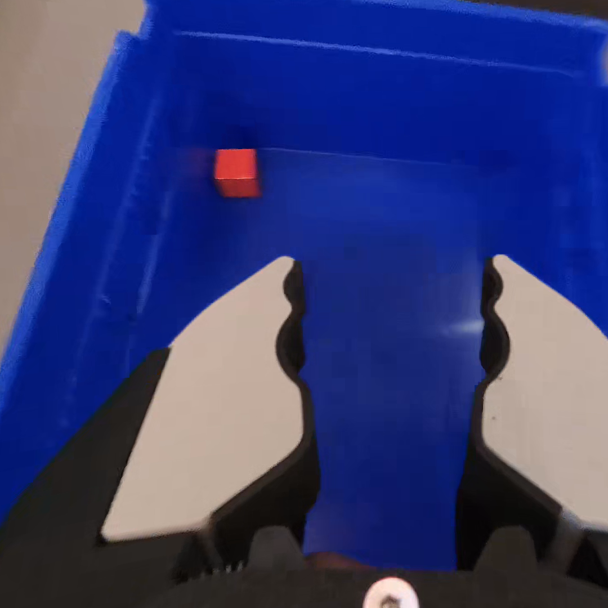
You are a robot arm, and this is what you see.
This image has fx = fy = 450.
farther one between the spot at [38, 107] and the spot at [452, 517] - the spot at [38, 107]
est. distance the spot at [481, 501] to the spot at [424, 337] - 18 centimeters
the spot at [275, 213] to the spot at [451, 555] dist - 21 centimeters
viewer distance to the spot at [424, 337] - 24 centimeters
